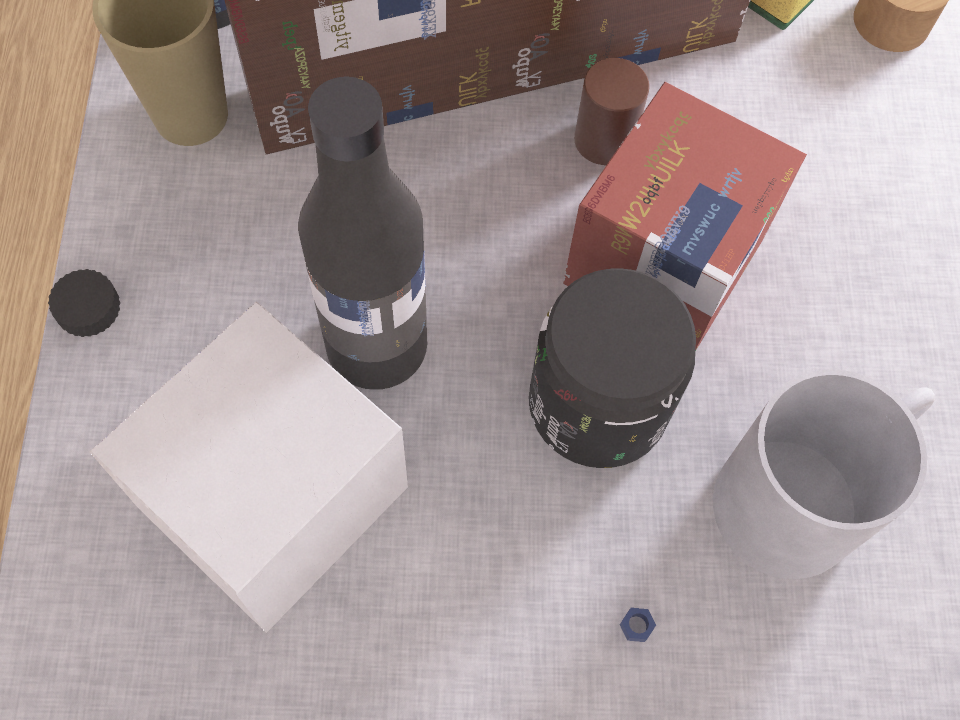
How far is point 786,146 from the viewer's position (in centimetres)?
62.9

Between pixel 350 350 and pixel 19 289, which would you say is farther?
pixel 19 289

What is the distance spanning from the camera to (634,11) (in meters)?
0.71

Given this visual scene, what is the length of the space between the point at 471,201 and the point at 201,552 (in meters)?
0.29

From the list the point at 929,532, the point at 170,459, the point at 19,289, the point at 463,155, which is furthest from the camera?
the point at 19,289

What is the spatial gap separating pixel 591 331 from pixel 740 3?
0.952 ft

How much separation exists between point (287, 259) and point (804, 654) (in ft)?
1.23

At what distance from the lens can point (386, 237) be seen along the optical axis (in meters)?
0.53

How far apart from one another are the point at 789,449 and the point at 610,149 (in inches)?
8.45

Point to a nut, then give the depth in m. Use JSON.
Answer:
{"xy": [645, 617], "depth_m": 0.609}

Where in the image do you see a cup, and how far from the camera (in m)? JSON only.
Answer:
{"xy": [171, 71], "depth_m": 0.649}

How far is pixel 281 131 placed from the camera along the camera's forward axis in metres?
0.71

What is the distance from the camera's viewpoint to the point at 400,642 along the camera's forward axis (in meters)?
0.61

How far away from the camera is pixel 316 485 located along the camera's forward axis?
1.773ft

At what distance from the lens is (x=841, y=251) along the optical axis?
27.97 inches

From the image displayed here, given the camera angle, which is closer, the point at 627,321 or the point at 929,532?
the point at 627,321

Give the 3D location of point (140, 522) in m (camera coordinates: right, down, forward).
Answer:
(-0.187, 0.089, 0.629)

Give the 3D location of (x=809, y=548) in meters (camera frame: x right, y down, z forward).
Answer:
(0.164, 0.094, 0.570)

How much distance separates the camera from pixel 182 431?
1.802 ft
